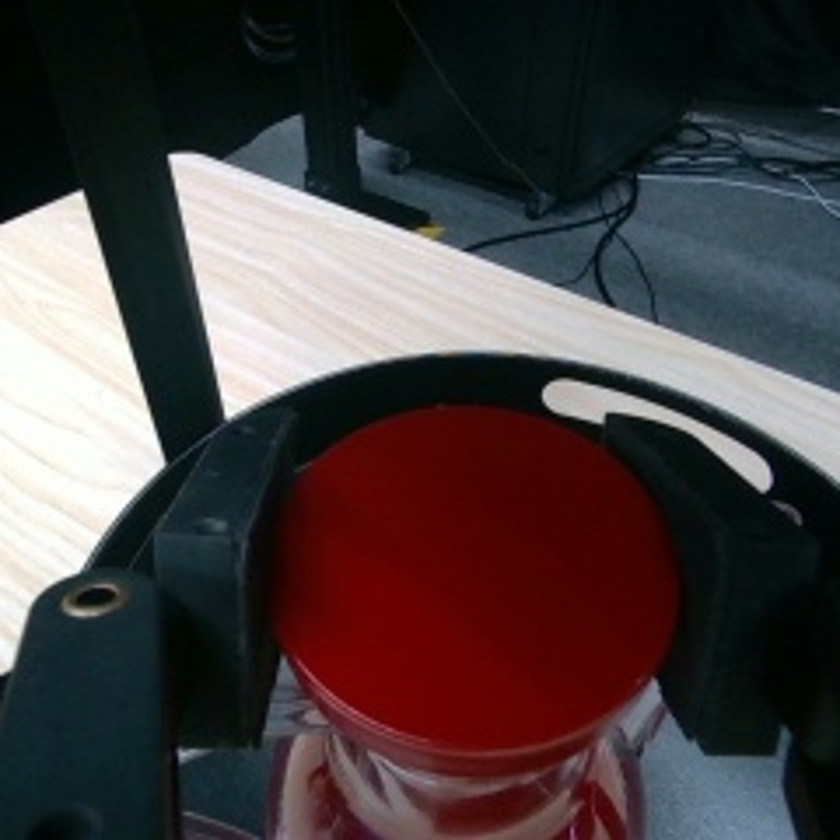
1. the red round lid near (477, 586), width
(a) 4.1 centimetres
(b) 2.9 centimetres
(a)
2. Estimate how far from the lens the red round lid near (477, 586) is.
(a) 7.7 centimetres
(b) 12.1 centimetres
(a)
